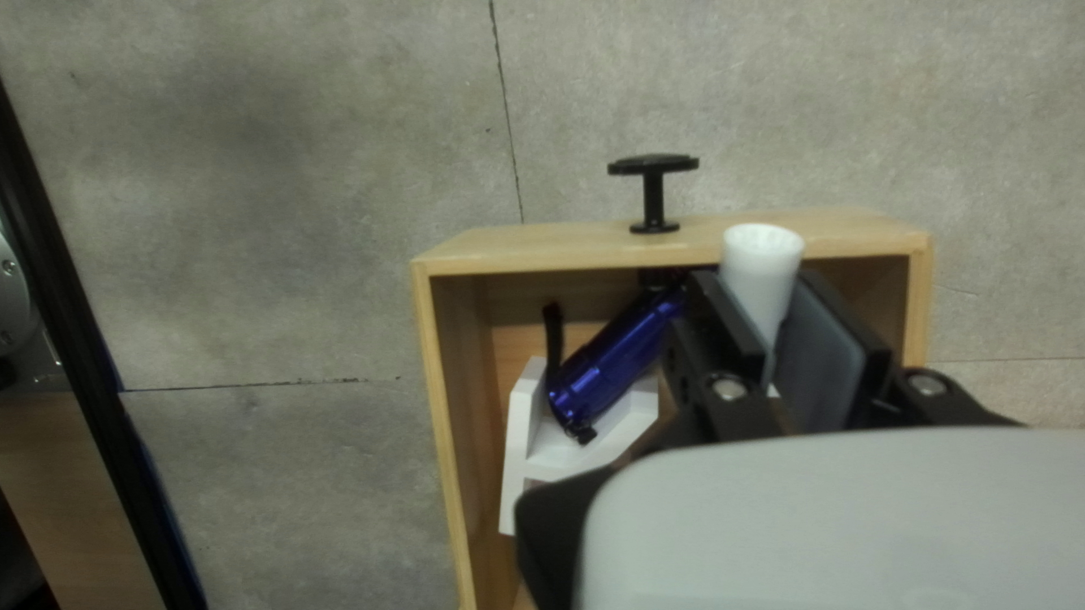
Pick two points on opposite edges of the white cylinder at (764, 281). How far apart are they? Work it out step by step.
Physical span: about 1.8 cm
Endpoints: (719, 267), (790, 289)
Span in pixels = sqrt((790 - 719)^2 + (289 - 267)^2) = 74 px
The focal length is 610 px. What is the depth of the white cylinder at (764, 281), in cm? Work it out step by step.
Depth = focal length * physical span / span in pixels = 610 * 1.8 / 74 = 14.8 cm
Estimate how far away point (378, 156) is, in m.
0.345
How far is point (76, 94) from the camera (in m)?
0.371
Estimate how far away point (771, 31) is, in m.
0.283
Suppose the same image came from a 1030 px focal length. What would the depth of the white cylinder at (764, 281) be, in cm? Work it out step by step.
Depth = focal length * physical span / span in pixels = 1030 * 1.8 / 74 = 25.1 cm
